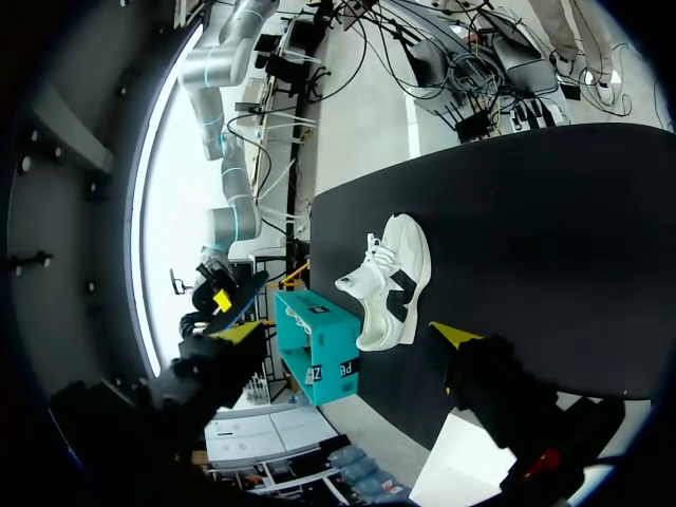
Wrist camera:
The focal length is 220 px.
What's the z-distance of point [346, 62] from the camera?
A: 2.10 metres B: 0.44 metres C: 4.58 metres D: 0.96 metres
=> A: 2.10 metres
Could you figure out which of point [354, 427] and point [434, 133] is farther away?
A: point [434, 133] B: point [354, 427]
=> B: point [354, 427]
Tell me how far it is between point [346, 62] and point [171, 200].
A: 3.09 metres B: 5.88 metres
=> A: 3.09 metres
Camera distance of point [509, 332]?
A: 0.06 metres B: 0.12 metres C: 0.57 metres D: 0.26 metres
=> D: 0.26 metres
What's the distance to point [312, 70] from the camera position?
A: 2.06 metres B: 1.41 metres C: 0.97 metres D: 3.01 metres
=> D: 3.01 metres
